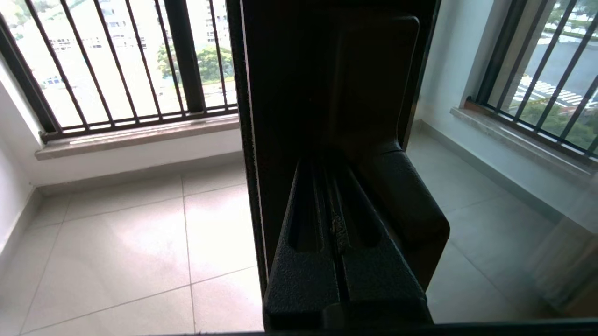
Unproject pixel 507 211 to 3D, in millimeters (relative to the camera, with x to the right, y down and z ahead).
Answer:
(1151, 230, 1652)

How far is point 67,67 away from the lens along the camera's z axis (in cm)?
155.6

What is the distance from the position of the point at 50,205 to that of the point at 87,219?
0.261 meters

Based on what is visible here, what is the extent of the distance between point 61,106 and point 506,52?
268.5cm

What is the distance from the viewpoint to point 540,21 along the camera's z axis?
166.7cm

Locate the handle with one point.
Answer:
(406, 205)

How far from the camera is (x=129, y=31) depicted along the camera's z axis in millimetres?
1559

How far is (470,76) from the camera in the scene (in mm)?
1961

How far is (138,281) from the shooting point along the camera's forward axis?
1.247 m

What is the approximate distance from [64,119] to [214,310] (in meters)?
1.427

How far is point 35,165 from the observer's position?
1.564 metres

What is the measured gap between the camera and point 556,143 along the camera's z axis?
1.643 m

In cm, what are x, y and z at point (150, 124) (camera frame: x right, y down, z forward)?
(-90.5, -27.3, 180.2)

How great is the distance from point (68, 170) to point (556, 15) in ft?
9.120

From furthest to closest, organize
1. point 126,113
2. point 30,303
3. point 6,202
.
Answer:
point 126,113
point 6,202
point 30,303

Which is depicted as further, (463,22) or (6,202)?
(463,22)

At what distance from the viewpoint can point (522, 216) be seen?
1625mm

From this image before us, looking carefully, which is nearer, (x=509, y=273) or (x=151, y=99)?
(x=509, y=273)
